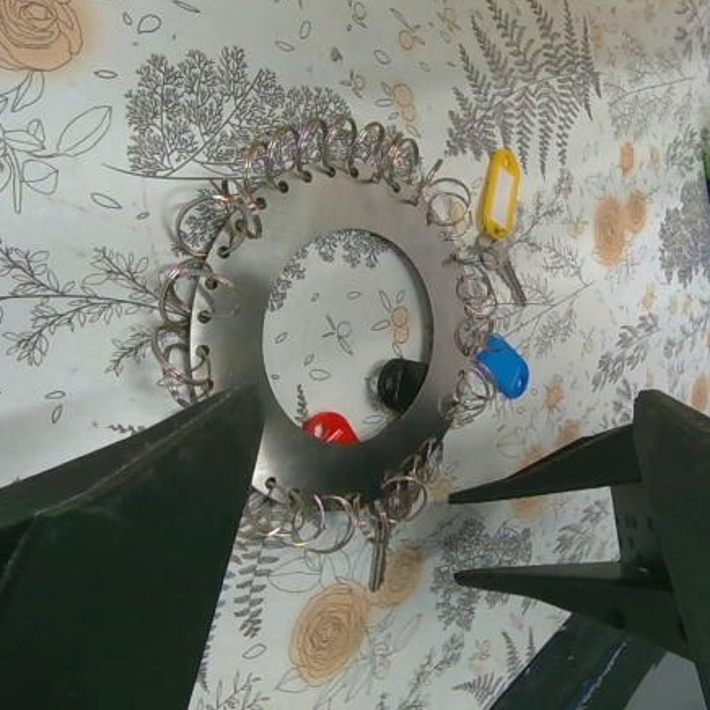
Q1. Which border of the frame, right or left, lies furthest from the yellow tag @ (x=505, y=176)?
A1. Left.

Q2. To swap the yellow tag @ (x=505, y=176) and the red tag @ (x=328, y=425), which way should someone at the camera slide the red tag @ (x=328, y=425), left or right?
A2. Right.

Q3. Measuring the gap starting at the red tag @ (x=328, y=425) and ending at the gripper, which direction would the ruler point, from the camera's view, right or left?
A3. Right.

